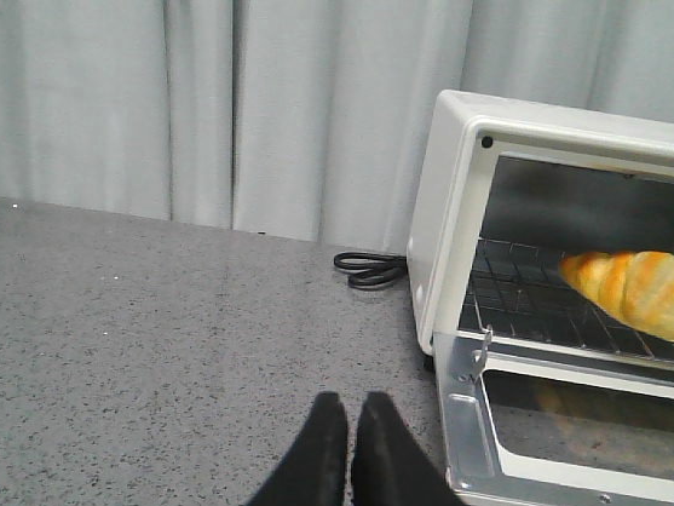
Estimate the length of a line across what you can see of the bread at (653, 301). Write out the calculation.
Real size ≈ 5.9 cm
Edge pixels: (643, 331), (669, 255)
Apparent size = sqrt((669 - 643)^2 + (331 - 255)^2) = 80 px
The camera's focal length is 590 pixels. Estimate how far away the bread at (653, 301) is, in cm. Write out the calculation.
Depth = focal length * real size / apparent size = 590 * 5.9 / 80 = 43.5 cm
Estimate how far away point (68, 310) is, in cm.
48.8
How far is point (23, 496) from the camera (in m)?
0.309
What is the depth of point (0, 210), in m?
0.669
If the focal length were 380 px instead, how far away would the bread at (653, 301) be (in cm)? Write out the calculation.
Depth = focal length * real size / apparent size = 380 * 5.9 / 80 = 28.0 cm
